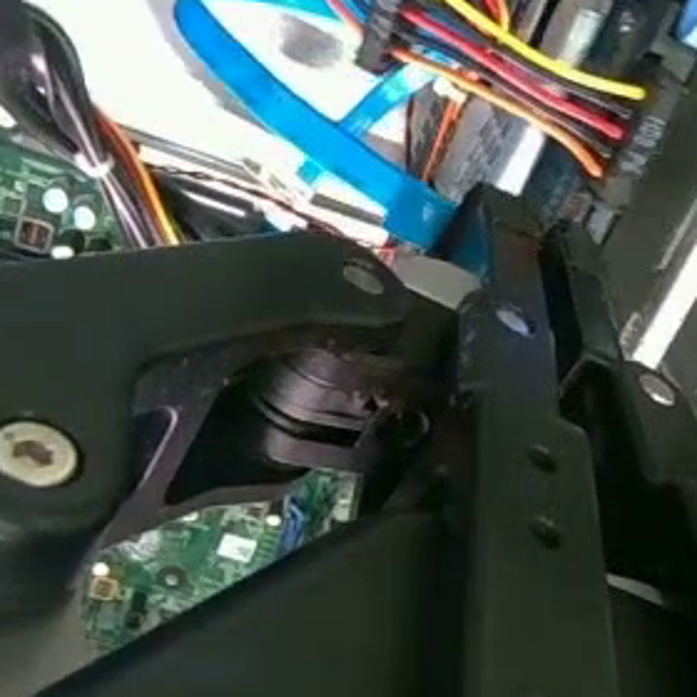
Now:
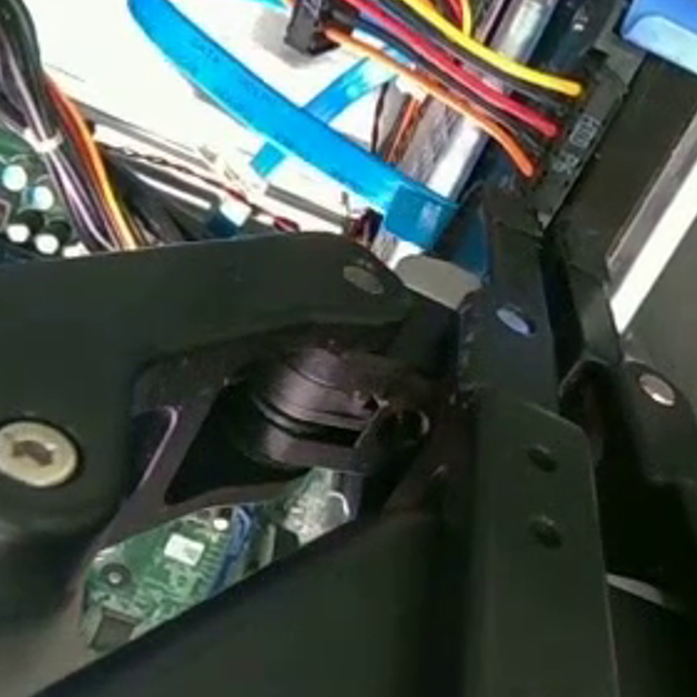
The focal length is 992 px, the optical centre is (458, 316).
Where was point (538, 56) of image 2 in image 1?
[595, 60]
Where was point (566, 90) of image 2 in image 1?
[629, 94]
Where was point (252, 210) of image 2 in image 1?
[298, 217]
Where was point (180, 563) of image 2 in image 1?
[234, 562]
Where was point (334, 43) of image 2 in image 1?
[401, 62]
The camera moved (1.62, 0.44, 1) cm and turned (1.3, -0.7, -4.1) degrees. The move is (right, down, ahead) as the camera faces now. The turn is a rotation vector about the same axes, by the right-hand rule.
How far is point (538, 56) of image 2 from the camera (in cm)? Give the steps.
Match in image 1: (595, 60)
Lens distortion: small
Without the rotation = (595, 60) rotated by (-1.3, 0.7, 4.1) degrees = (624, 94)
Parallax in x = 624 - 538 = 86 px
Pixels from centre = 624 - 458 = 166 px
Depth = (focal length * move right - pixels from centre * move ahead) / parallax = (992 * 1.62 - 166 * 1) / 86 = (1607.04 - 166) / 86 = 1441.04 / 86 = 16.8 cm
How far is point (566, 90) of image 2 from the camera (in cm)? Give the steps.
Match in image 1: (629, 94)
Lens distortion: small
Without the rotation = (629, 94) rotated by (-1.3, 0.7, 4.1) degrees = (655, 130)
Parallax in x = 655 - 566 = 89 px
Pixels from centre = 655 - 458 = 197 px
Depth = (focal length * move right - pixels from centre * move ahead) / parallax = (992 * 1.62 - 197 * 1) / 89 = (1607.04 - 197) / 89 = 1410.04 / 89 = 15.8 cm
